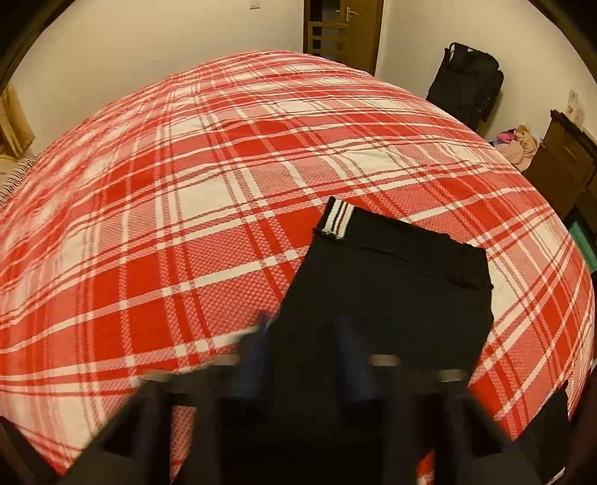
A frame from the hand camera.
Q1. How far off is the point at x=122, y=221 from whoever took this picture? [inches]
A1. 5.9

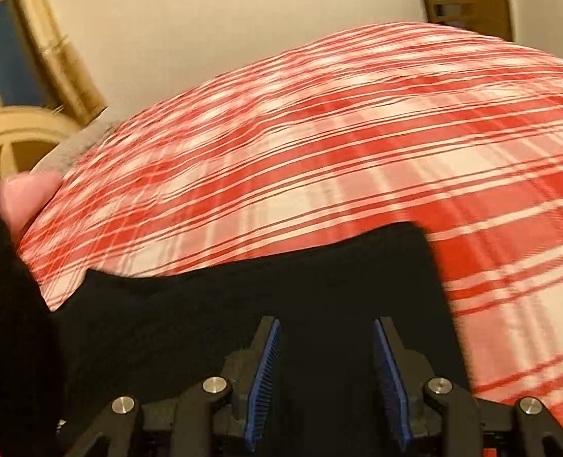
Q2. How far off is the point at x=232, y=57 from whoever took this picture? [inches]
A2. 74.4

